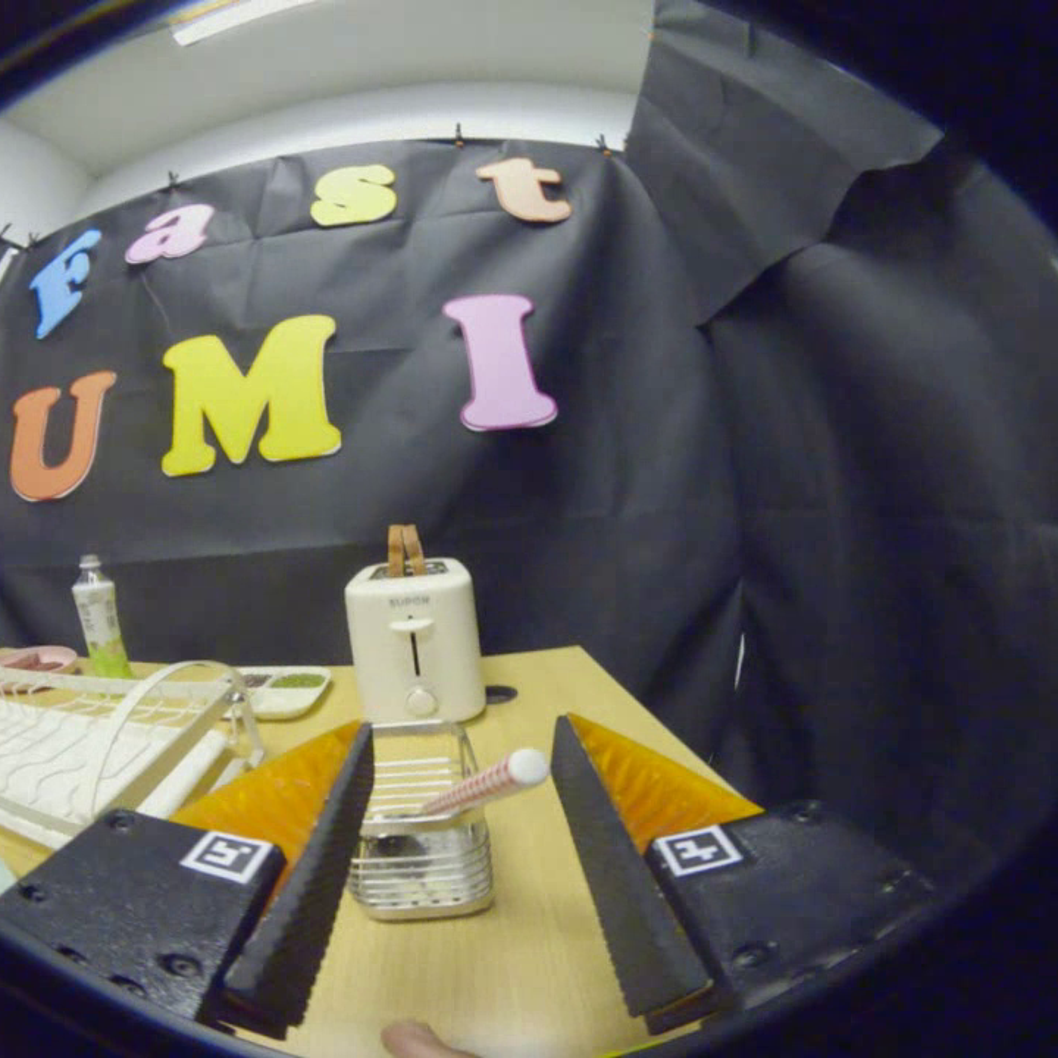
Find the true width of the white toaster located at (409, 612). Use centimeters. No need to be exact. Answer: Approximately 11 centimetres.
